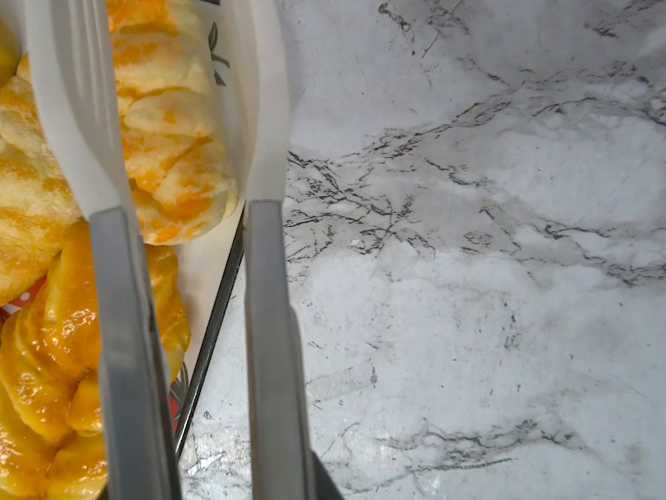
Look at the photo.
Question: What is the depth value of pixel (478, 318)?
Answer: 24.7 centimeters

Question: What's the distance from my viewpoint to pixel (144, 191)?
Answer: 17.3 centimeters

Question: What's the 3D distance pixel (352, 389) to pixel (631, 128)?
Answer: 18.7 centimeters

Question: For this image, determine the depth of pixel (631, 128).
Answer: 25.1 centimeters

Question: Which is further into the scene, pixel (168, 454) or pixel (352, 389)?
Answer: pixel (352, 389)

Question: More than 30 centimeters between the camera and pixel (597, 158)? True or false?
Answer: false

